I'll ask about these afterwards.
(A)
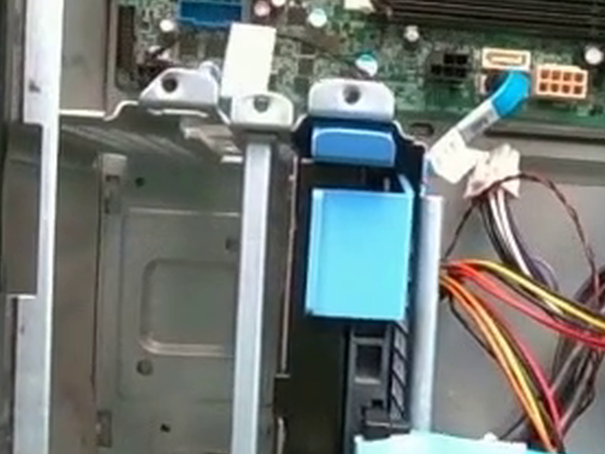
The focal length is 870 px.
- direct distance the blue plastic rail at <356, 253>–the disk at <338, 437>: 40 mm
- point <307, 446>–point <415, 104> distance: 166 mm
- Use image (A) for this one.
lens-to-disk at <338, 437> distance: 182 mm
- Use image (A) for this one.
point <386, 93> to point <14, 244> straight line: 77 mm
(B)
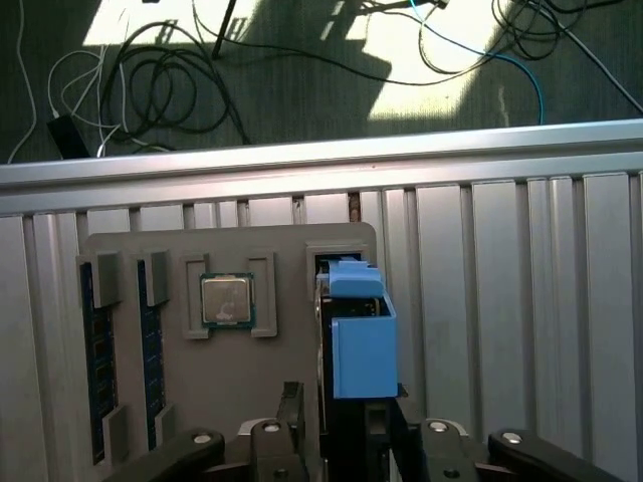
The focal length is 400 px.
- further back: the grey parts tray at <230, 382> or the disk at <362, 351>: The grey parts tray
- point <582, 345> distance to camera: 286 mm
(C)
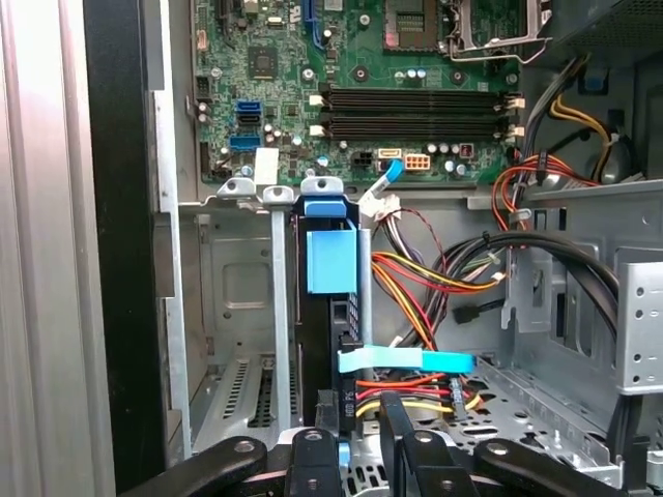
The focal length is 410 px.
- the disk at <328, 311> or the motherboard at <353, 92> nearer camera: The disk
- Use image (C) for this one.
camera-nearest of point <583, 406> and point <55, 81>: Point <583, 406>
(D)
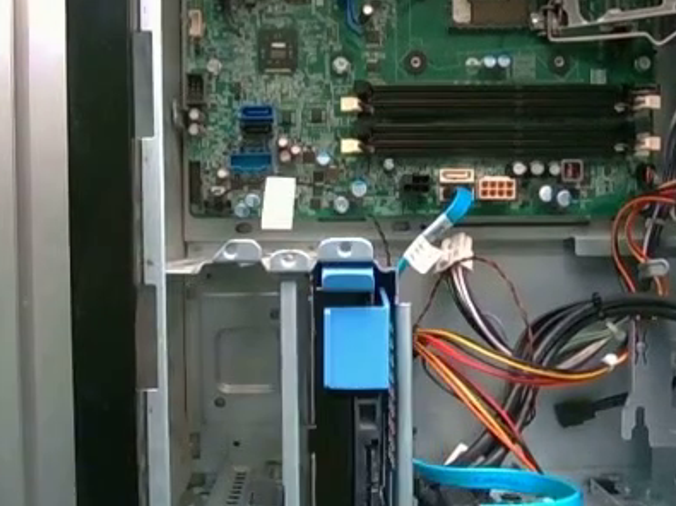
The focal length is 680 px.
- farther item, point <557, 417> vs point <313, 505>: Point <557, 417>
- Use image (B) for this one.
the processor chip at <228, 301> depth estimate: 268 mm
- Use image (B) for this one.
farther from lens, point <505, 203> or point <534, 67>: Point <534, 67>
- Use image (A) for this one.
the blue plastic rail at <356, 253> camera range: 177 mm
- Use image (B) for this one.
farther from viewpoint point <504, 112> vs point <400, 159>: Point <504, 112>
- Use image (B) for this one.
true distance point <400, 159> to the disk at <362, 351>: 188 mm
